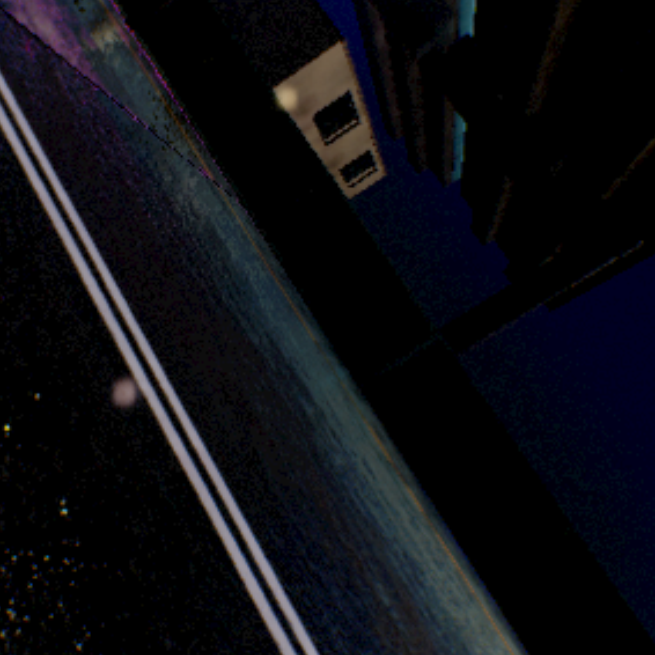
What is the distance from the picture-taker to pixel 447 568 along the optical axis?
8.37 metres

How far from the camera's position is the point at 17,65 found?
4195 mm

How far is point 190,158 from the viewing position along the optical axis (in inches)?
351

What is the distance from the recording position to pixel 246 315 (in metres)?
6.31

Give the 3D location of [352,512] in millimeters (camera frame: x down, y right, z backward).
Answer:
(1286, 120, -5693)

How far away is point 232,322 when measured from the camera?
5.65m

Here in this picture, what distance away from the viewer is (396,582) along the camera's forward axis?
18.7ft

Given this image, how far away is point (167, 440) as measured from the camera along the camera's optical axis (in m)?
3.15

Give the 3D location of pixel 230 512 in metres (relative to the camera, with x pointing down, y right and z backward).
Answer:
(0.79, -0.46, -3.38)

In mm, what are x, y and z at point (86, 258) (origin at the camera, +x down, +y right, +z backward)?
(-348, -1188, -3458)

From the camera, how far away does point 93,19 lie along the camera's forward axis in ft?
27.3

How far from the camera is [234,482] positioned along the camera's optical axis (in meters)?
3.66
